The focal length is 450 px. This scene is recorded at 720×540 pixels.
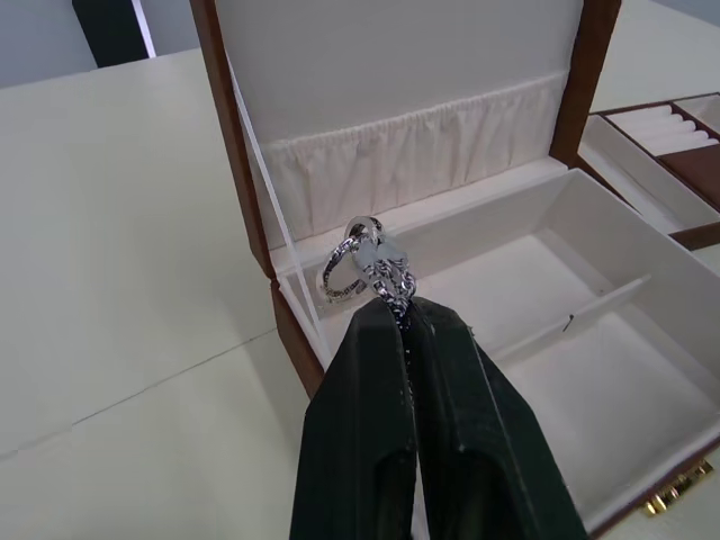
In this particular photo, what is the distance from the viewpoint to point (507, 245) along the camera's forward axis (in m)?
0.31

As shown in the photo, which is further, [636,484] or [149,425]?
[149,425]

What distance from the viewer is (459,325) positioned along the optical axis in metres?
0.08

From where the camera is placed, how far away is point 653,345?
0.27m

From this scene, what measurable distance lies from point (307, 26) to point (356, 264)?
0.13m

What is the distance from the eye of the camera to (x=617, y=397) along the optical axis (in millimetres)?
247

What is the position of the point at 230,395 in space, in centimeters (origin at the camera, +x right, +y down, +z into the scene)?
(-7.3, 7.1, 25.2)

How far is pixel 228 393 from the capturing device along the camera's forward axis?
9.96 inches

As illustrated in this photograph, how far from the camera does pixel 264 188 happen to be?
221 millimetres

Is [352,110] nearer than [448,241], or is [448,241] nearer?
[352,110]

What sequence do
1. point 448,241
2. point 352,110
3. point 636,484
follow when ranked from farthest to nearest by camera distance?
point 448,241
point 352,110
point 636,484

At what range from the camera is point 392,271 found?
0.11 m

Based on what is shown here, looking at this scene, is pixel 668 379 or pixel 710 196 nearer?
pixel 668 379

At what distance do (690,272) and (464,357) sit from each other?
0.25 meters

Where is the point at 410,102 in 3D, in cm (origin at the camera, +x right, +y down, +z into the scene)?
(2.8, -8.9, 23.8)

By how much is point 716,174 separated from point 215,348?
40.3 centimetres

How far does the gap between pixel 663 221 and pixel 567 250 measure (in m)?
0.11

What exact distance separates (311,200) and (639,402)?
21.4 centimetres

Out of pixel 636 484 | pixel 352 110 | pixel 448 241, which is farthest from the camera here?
pixel 448 241

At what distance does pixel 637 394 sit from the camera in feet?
0.82

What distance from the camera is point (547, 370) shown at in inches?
10.03

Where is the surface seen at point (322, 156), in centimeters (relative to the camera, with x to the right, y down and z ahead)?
(-1.9, -5.8, 22.8)

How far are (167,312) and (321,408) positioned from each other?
0.25m
